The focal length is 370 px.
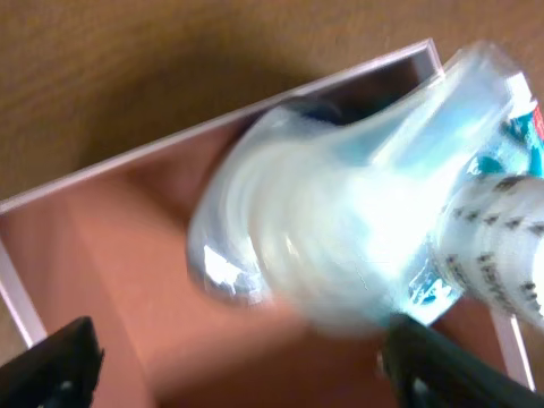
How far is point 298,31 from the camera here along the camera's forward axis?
0.756ft

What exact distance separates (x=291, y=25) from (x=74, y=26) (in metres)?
0.132

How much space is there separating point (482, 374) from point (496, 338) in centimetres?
14.8

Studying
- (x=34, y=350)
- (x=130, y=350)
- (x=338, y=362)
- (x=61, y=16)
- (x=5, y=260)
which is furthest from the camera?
(x=338, y=362)

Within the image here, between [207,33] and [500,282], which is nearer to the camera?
[500,282]

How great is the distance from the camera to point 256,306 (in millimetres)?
246

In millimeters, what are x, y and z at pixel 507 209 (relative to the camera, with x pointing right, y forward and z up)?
(46, 74, -1)

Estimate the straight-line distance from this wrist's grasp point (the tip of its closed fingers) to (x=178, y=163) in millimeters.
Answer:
154

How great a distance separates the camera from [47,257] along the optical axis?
0.175 meters

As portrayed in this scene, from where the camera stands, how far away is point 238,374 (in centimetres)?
25.0

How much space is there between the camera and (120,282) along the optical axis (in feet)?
0.760

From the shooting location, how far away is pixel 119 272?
23.1 cm

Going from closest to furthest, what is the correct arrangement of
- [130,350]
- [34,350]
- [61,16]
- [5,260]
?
[34,350] → [5,260] → [61,16] → [130,350]

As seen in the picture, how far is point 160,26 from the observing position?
0.715ft

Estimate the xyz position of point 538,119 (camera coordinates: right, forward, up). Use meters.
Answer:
(0.167, 0.240, 0.053)

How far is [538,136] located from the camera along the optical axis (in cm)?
24.1

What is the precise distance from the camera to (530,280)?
0.067m

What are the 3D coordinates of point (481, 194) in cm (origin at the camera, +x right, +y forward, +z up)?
(4.5, 8.2, 0.2)

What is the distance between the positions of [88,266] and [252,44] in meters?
0.173

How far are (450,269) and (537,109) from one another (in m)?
0.209

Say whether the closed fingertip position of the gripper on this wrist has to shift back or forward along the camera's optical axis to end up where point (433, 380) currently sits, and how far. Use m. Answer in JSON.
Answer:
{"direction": "back", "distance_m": 0.020}

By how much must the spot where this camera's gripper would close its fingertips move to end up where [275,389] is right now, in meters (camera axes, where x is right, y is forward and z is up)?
(0.010, 0.161, -0.095)

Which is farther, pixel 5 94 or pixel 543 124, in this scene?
pixel 543 124

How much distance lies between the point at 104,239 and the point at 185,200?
0.187ft

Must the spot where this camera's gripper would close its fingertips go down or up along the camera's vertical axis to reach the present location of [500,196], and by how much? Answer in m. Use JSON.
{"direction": "up", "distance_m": 0.035}

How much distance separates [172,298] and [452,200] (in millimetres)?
196

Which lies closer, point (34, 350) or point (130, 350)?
point (34, 350)
